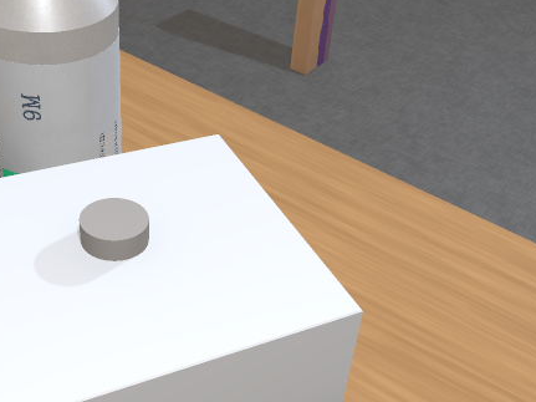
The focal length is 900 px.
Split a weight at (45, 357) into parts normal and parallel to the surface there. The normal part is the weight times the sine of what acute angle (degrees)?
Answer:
90
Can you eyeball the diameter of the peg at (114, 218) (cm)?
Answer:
2
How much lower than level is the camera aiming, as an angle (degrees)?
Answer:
37
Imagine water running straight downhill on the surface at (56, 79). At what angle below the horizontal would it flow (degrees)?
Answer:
90
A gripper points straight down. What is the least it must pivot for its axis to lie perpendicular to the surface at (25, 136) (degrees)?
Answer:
90
